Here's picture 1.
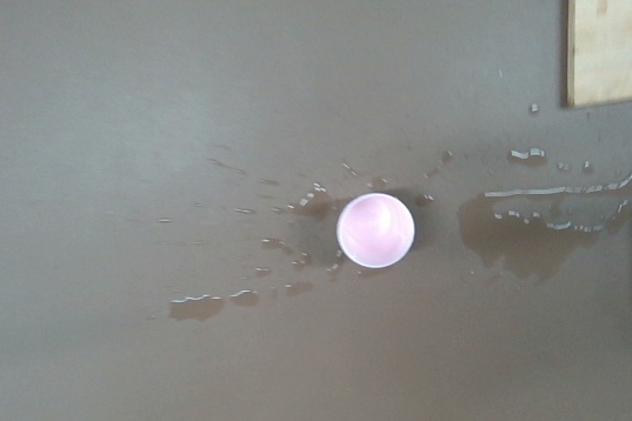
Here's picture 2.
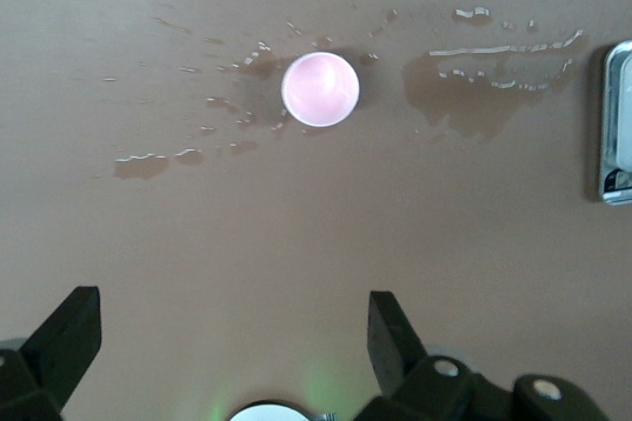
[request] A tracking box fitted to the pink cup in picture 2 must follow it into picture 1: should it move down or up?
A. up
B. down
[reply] B
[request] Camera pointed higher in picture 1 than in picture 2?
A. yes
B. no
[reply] A
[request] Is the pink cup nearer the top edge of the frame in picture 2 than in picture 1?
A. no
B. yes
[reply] B
